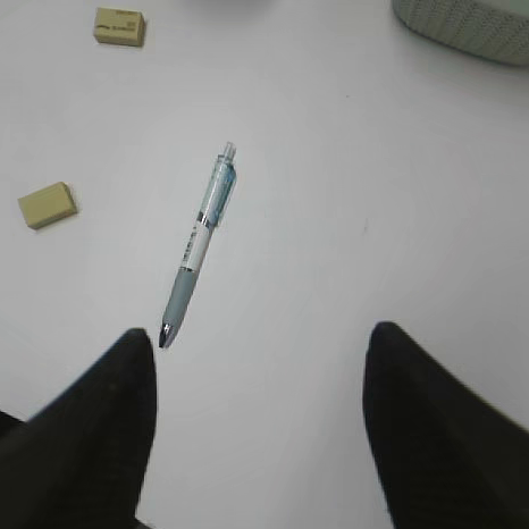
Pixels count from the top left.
The side-to-side move that centers the gripper on the pen at x=223, y=181 is 0.8 inches to the left.
Moving straight along its axis, the tool tip reaches the level of the pen at x=223, y=181 after 10.5 inches.
From the fingertips, the distance to the eraser at x=49, y=204 comes to 11.7 inches.
